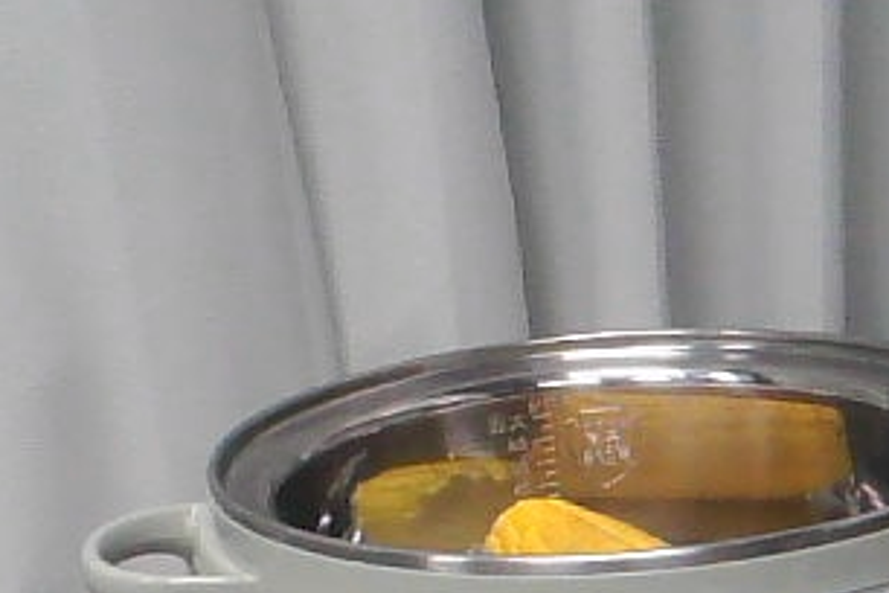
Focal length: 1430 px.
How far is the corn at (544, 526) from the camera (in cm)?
52.4
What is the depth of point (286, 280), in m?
0.707
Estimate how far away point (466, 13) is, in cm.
71.8
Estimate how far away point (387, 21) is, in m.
0.701
